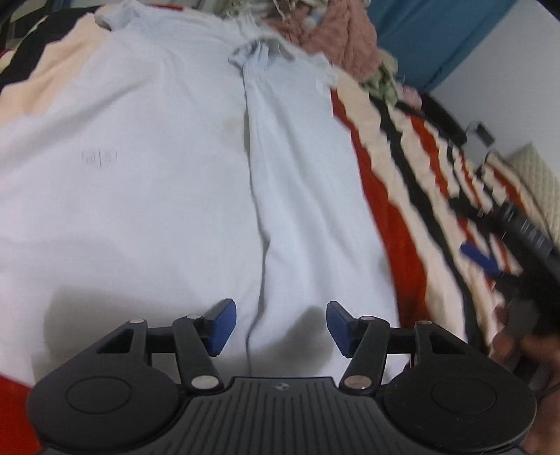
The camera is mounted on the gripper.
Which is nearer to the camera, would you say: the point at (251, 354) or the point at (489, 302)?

The point at (251, 354).

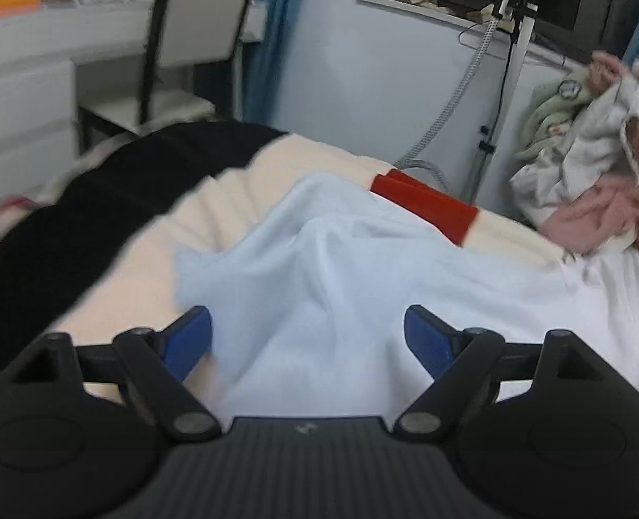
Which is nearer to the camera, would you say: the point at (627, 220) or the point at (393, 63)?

The point at (627, 220).

